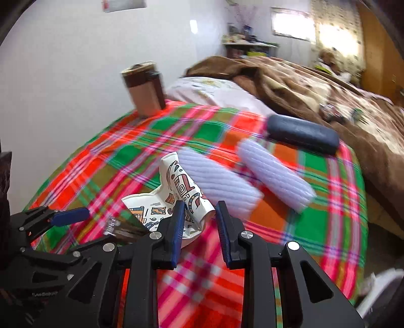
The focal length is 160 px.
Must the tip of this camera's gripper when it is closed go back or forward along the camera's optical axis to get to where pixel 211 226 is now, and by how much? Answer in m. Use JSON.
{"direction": "forward", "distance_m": 0.024}

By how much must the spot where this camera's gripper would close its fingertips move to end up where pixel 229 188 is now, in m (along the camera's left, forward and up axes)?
(-0.029, 0.017, 0.016)

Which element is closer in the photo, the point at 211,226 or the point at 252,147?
the point at 211,226

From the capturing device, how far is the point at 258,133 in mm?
258

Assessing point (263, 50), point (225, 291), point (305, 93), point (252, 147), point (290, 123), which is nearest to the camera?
point (225, 291)

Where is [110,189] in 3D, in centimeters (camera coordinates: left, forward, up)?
(13.0, 20.4, -3.2)

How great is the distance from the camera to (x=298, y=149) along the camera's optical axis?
0.704ft

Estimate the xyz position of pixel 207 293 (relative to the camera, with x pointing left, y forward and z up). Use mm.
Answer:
(-8, 105, -111)

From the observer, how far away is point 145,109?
347mm

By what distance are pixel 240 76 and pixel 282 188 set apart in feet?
2.277

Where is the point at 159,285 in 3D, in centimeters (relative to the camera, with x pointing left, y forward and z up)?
(3.6, 11.3, -11.1)

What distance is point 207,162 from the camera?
0.170 metres

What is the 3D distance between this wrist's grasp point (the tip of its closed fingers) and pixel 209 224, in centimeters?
3.6

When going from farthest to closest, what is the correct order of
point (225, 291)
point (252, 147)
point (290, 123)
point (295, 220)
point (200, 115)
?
point (200, 115) → point (290, 123) → point (252, 147) → point (295, 220) → point (225, 291)

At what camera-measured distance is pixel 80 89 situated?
2.394ft

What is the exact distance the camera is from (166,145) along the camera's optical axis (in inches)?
10.35

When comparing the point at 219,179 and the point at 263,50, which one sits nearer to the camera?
the point at 219,179

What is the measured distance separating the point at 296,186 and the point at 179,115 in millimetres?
283

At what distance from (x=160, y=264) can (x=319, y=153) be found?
269 millimetres

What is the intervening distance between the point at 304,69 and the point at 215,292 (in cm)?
155.7

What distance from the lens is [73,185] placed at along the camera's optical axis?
0.222 metres

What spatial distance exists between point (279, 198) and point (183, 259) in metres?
0.123

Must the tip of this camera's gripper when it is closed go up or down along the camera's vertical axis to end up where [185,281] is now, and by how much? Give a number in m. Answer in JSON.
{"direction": "down", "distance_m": 0.068}

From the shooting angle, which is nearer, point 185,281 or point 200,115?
point 185,281

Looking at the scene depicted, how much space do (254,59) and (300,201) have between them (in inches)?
55.29

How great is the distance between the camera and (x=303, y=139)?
21.1 centimetres

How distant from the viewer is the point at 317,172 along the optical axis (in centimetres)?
17.6
